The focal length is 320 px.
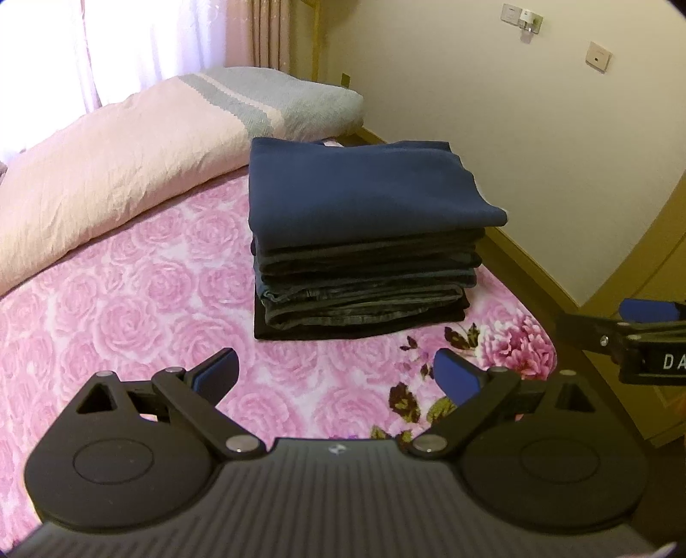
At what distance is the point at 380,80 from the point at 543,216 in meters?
1.151

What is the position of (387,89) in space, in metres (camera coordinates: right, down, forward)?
(0.258, -1.103, 1.609)

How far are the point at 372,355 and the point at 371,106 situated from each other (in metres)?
1.724

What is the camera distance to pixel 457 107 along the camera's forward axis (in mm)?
1332

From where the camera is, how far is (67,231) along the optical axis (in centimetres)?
58.7

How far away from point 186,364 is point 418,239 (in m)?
0.400

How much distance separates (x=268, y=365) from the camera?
500mm

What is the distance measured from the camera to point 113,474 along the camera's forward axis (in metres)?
0.046

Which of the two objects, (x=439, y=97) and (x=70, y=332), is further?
(x=439, y=97)

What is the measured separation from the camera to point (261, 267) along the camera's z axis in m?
0.397

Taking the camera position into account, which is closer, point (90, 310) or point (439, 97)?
point (90, 310)

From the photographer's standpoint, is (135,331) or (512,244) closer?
(135,331)

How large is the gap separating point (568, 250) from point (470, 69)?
2.981ft

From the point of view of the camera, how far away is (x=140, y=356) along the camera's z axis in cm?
48.4

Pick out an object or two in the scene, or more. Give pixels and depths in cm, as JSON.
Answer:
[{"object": "bed", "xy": [129, 301], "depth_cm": 54.9}]

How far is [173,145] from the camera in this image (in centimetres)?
67.3

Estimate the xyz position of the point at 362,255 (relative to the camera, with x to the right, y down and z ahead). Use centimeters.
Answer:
(2.7, -4.0, 41.5)

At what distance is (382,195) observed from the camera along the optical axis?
38.9 cm
